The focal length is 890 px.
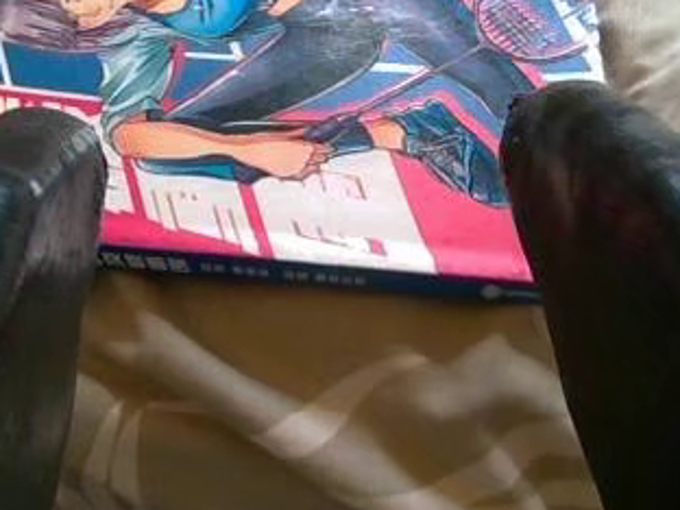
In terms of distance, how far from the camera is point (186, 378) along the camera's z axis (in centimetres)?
24.3

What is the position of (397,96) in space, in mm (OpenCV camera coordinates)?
(17, -48, 267)

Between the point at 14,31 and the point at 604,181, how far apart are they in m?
0.240

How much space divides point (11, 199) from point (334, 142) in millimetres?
194

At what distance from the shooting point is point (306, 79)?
0.882ft

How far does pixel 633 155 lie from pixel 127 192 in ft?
0.628

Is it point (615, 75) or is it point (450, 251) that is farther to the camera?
point (615, 75)

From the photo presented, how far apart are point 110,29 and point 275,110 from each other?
61 millimetres

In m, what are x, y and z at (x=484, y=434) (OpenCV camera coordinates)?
(0.040, 0.050, 0.247)

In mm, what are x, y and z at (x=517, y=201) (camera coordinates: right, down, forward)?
(21, -6, 104)

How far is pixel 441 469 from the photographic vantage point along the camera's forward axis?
24.8 centimetres

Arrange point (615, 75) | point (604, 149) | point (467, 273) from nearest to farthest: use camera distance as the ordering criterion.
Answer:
point (604, 149)
point (467, 273)
point (615, 75)

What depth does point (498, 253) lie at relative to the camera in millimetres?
245

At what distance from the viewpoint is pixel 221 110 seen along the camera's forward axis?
26.2cm

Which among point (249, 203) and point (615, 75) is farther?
point (615, 75)

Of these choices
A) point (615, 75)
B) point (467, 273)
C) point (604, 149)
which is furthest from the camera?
point (615, 75)

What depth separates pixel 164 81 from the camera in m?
0.265

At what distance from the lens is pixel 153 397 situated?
246mm

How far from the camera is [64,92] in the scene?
0.261m

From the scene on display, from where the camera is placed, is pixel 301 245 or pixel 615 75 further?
pixel 615 75

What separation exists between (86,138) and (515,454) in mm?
187

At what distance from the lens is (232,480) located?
0.253 metres

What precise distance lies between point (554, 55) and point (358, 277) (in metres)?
0.099
